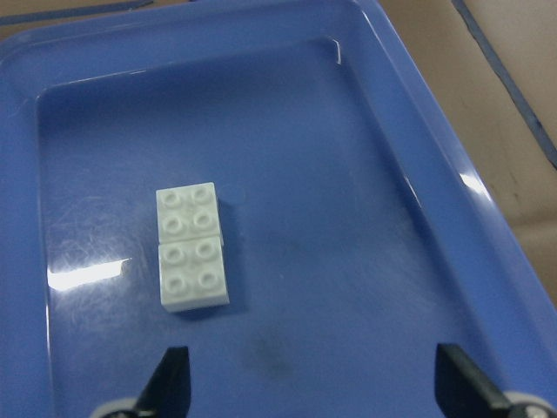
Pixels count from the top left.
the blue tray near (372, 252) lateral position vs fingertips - right by 0.04 metres
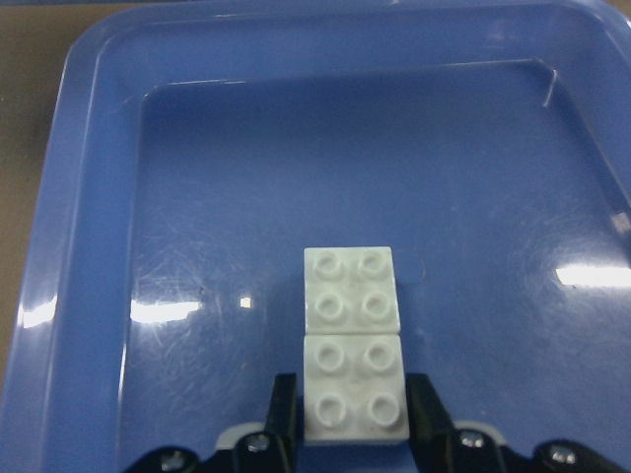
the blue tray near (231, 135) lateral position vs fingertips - left by 0.05 metres
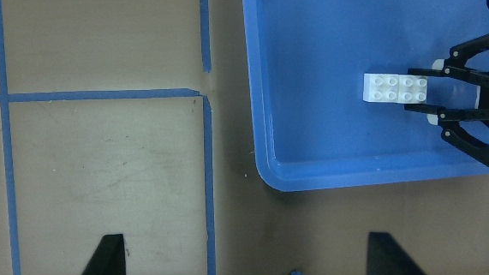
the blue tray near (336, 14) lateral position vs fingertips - right by 0.13 metres
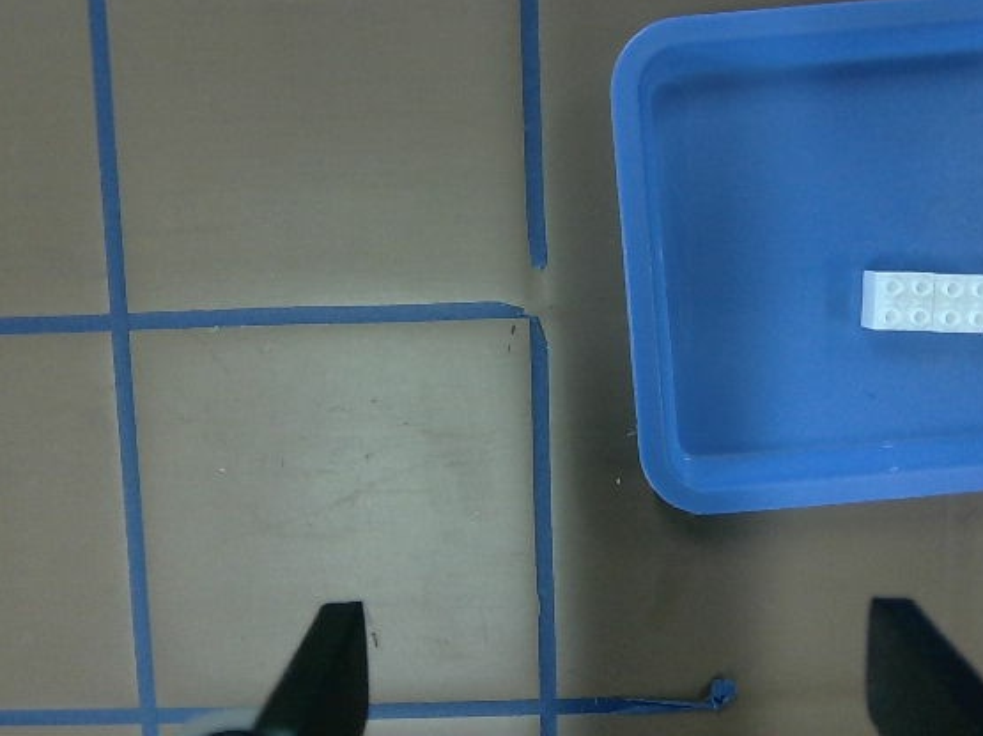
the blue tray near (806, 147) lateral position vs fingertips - right by 0.13 metres
